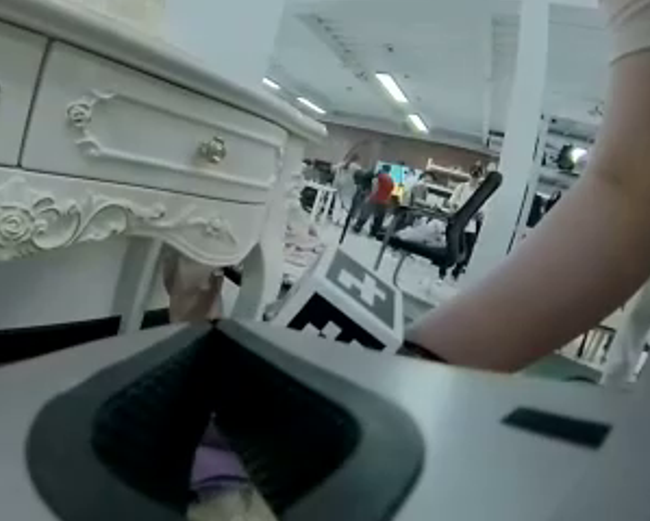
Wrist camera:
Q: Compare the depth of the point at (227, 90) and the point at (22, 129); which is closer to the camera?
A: the point at (22, 129)
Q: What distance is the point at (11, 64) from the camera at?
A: 13.9 cm
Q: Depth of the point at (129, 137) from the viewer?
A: 26.2 cm
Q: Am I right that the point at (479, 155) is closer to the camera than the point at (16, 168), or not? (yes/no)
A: no
